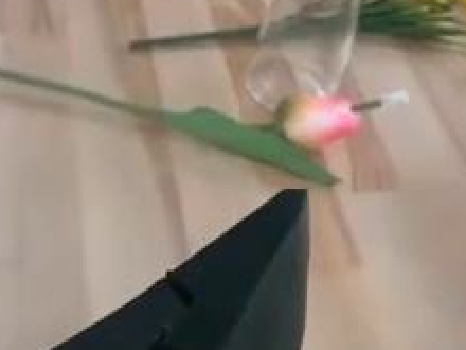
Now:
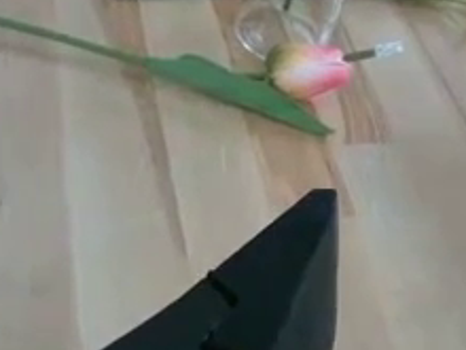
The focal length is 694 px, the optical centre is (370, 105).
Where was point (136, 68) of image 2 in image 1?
[150, 122]
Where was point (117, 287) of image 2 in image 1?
hidden
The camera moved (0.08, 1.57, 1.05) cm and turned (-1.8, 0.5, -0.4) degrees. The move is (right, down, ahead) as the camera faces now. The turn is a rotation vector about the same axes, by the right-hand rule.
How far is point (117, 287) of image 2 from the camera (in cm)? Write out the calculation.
Match in image 1: hidden, so can't triangulate
Depth ≈ 27.8 cm
